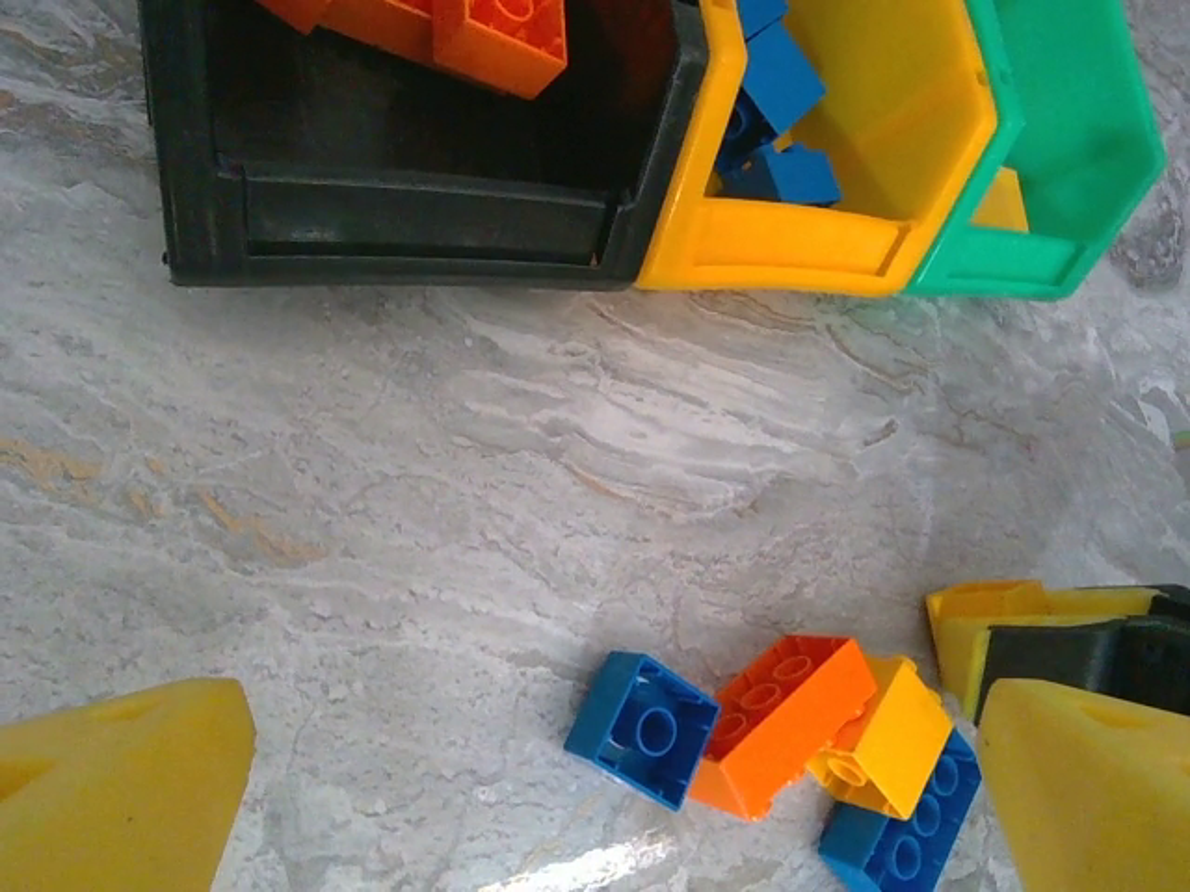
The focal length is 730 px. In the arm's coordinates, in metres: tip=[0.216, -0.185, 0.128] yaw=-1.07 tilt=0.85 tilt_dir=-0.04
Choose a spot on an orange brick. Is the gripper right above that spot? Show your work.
Orange brick: at (807, 686)
Where the gripper would land: (391, 678)
Error right in the image ≈ 0.116 m
Error up in the image ≈ -0.004 m
Image right, in the arm's axes = (cos(yaw), sin(yaw)) = (cos(-1.07), sin(-1.07)) = (0.480, -0.877)
Image up, in the arm's axes = (-sin(yaw), cos(yaw)) = (0.877, 0.480)
Move = error right × image right + error up × image up = 0.116 × (0.480, -0.877) + (-0.004) × (0.877, 0.480) = (0.052, -0.104) m
Target = tip + move = (0.216, -0.185) + (0.052, -0.104) = (0.268, -0.289) m
Length of the move = √(0.052² + (-0.104)²) = 0.116 m
Lined up (within 0.02 m)? 0.116 ≥ 0.02, so no
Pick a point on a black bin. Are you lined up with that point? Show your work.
Black bin: at (263, 112)
Where the gripper would land: (391, 678)
Error right in the image ≈ -0.048 m
Error up in the image ≈ 0.149 m
Image right, in the arm's axes = (cos(yaw), sin(yaw)) = (cos(-1.07), sin(-1.07)) = (0.480, -0.877)
Image up, in the arm's axes = (-sin(yaw), cos(yaw)) = (0.877, 0.480)
Move = error right × image right + error up × image up = -0.048 × (0.480, -0.877) + 0.149 × (0.877, 0.480) = (0.108, 0.114) m
Target = tip + move = (0.216, -0.185) + (0.108, 0.114) = (0.324, -0.071) m
Length of the move = √(0.108² + 0.114²) = 0.157 m
Lined up (within 0.02 m)? 0.157 ≥ 0.02, so no
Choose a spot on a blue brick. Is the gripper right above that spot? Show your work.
Blue brick: at (642, 725)
Where the gripper would land: (391, 678)
Error right in the image ≈ 0.069 m
Error up in the image ≈ -0.014 m
Image right, in the arm's axes = (cos(yaw), sin(yaw)) = (cos(-1.07), sin(-1.07)) = (0.480, -0.877)
Image up, in the arm's axes = (-sin(yaw), cos(yaw)) = (0.877, 0.480)
Move = error right × image right + error up × image up = 0.069 × (0.480, -0.877) + (-0.014) × (0.877, 0.480) = (0.021, -0.067) m
Target = tip + move = (0.216, -0.185) + (0.021, -0.067) = (0.237, -0.252) m
Length of the move = √(0.021² + (-0.067)²) = 0.070 m
Lined up (within 0.02 m)? 0.070 ≥ 0.02, so no
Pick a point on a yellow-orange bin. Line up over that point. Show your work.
Yellow-orange bin: at (902, 125)
Where the gripper would land: (391, 678)
Error right in the image ≈ 0.152 m
Error up in the image ≈ 0.187 m
Image right, in the arm's axes = (cos(yaw), sin(yaw)) = (cos(-1.07), sin(-1.07)) = (0.480, -0.877)
Image up, in the arm's axes = (-sin(yaw), cos(yaw)) = (0.877, 0.480)
Move = error right × image right + error up × image up = 0.152 × (0.480, -0.877) + 0.187 × (0.877, 0.480) = (0.237, -0.044) m
Target = tip + move = (0.216, -0.185) + (0.237, -0.044) = (0.453, -0.229) m
Length of the move = √(0.237² + (-0.044)²) = 0.241 m
Lined up to begin with (within 0.02 m)? 0.241 ≥ 0.02, so no
